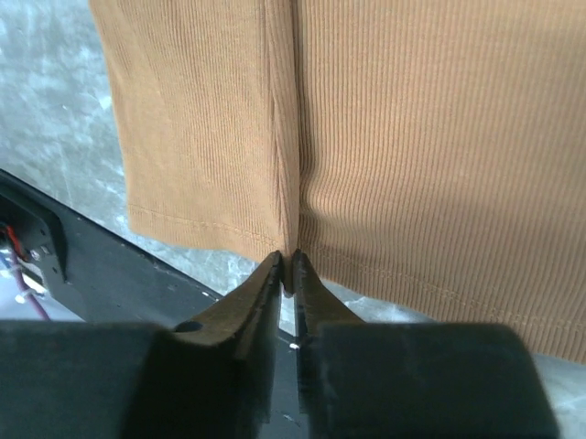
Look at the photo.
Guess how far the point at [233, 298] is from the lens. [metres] 0.096 metres.
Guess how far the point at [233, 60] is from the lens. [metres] 0.136 metres.
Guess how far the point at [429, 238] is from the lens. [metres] 0.125 metres.
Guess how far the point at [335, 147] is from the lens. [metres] 0.130 metres.
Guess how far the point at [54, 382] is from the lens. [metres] 0.031 metres.
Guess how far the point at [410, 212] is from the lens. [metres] 0.124 metres.
